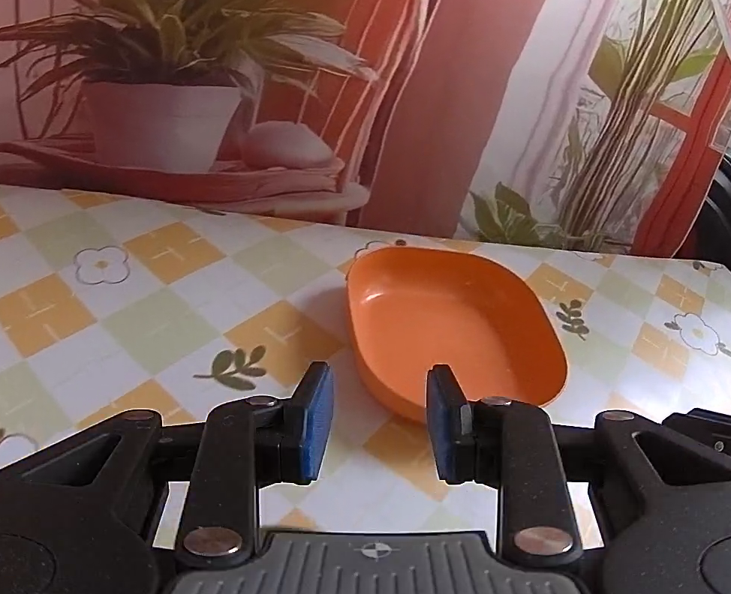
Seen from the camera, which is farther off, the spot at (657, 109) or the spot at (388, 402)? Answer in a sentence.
The spot at (657, 109), it's more distant.
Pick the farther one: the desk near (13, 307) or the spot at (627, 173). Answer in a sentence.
The spot at (627, 173), it's more distant.
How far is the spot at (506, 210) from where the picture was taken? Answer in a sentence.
It's 25in away.
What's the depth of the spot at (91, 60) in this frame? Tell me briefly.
Close to 15in.
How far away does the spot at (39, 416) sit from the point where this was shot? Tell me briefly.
Estimated at 11in.
